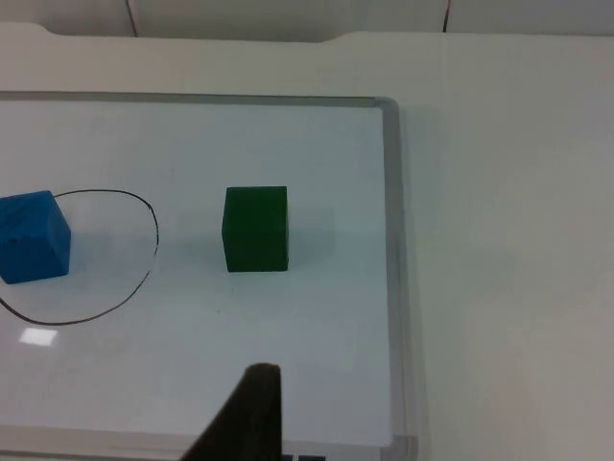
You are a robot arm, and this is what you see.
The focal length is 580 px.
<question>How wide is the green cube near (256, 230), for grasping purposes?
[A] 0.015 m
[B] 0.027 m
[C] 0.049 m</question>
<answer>C</answer>
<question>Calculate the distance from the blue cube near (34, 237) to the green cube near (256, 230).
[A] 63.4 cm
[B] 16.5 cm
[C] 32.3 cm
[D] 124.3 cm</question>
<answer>B</answer>
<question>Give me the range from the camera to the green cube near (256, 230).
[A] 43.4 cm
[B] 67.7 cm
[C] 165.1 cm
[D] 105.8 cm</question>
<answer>A</answer>
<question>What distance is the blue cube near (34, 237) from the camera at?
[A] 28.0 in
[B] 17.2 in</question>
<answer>B</answer>
